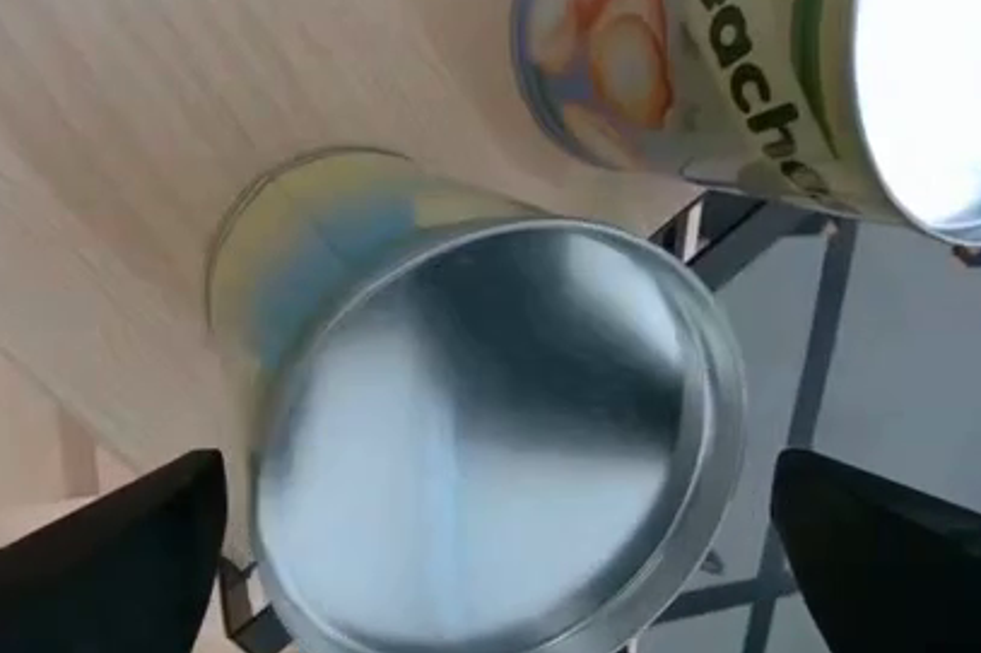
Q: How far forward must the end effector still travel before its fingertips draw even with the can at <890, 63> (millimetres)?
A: 13 millimetres more.
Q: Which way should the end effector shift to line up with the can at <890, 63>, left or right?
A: I'd say right.
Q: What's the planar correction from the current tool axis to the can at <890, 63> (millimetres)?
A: It's 49 millimetres right and 54 millimetres up in the gripper's frame.
